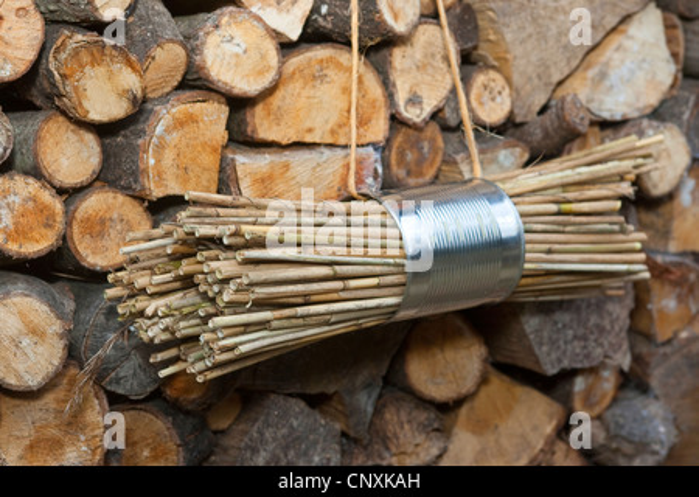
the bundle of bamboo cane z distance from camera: 73 cm.
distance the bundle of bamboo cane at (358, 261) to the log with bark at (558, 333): 23 cm.
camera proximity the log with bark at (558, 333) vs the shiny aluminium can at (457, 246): The shiny aluminium can.
